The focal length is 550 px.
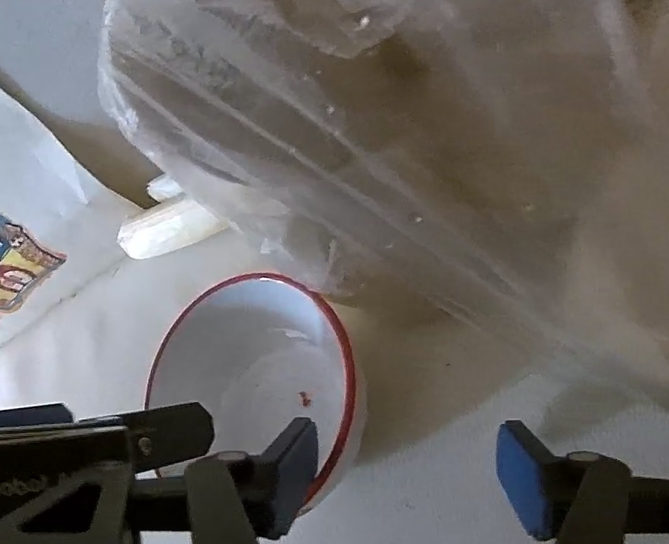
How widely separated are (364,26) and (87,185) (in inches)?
8.55

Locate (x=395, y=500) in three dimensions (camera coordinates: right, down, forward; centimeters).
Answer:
(2.0, 7.8, 17.7)

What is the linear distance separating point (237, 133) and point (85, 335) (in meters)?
0.222

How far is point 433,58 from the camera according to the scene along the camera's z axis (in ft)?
0.255

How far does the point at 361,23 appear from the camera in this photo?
7.9 cm

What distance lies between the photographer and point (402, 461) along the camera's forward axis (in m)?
0.181

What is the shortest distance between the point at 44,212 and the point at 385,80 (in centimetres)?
23.9

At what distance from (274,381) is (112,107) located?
12.6 centimetres

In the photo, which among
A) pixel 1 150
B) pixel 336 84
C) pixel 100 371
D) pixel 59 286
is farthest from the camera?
pixel 59 286

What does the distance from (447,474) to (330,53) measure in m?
0.140

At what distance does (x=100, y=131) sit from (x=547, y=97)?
0.718 feet

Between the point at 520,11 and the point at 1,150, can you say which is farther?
the point at 1,150

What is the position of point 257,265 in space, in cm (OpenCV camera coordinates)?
(-3.4, -0.3, 24.6)

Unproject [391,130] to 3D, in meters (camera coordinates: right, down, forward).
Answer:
(0.009, -0.022, 0.086)

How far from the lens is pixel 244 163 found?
0.428 feet

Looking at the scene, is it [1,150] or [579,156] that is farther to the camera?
[1,150]

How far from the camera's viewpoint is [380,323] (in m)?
0.206

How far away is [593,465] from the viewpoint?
0.083 metres

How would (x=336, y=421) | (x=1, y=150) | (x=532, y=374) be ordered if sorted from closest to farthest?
(x=532, y=374) → (x=336, y=421) → (x=1, y=150)

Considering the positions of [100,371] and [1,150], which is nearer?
[1,150]

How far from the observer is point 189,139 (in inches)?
5.01

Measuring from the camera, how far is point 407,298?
0.186 m

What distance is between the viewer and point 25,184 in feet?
0.802
